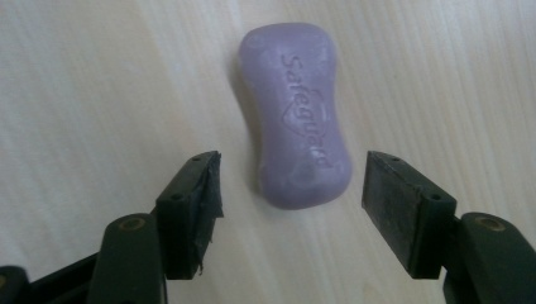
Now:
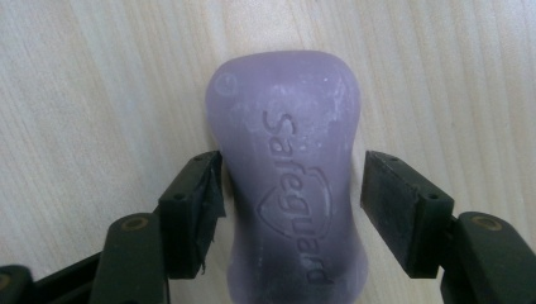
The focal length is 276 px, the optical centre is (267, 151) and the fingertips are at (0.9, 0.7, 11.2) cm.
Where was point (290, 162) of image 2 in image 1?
[299, 86]
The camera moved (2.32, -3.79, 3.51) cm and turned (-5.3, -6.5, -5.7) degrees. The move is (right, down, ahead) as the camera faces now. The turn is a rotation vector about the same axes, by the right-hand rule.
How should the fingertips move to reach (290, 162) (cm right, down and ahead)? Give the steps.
Match in image 1: (299, 86)
Lens distortion: small
Corrected for the turn = (299, 86) rotated by (5.3, 6.5, 5.7) degrees = (341, 62)
Disparity in y = 62 - 162 = -100 px
Pixels from centre = 62 - 151 = -89 px
Depth = (focal length × move down - pixels from centre × move ahead) / disparity = (276 × (-3.79) - (-89) × 3.51) / (-100) = (-1046.04 - (-312.39)) / (-100) = -733.65 / (-100) = 7.3 cm
Right of the camera = (x - centre x) × depth / focal length = (290 - 267) × 7.3 / 276 = 0.6 cm
Down from the camera = (y - centre y) × depth / focal length = (162 - 151) × 7.3 / 276 = 0.3 cm
Offset = (right, down, depth) - fingertips = (0.6, 0.3, 7.3) - (0.9, 0.7, 11.2) = (-0.3, -0.4, -3.9) cm
Would closing now pinch that exact spot? maybe
